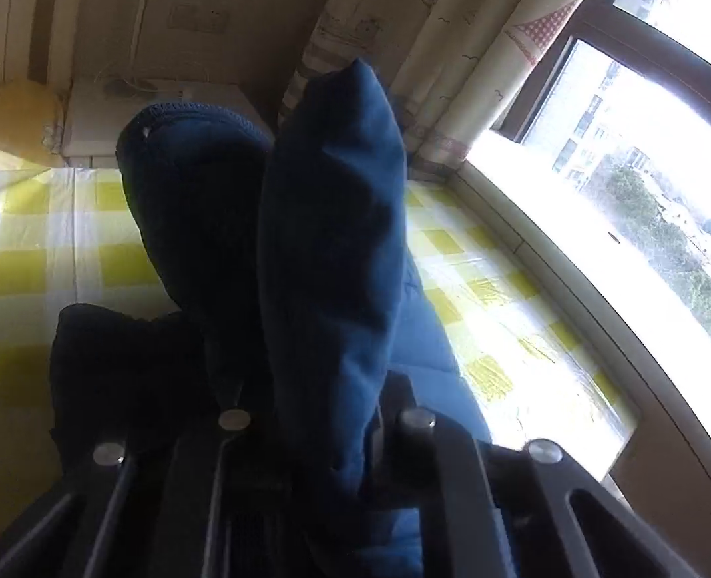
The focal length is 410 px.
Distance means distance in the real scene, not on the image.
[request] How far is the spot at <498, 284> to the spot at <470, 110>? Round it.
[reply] 32 centimetres.
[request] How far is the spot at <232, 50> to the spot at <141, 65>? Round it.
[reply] 28 centimetres.
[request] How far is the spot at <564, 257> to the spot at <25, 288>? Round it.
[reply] 75 centimetres.
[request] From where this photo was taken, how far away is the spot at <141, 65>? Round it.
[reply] 91 centimetres.
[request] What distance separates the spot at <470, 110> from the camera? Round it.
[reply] 67 centimetres.
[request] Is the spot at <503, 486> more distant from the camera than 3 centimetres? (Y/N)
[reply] Y.
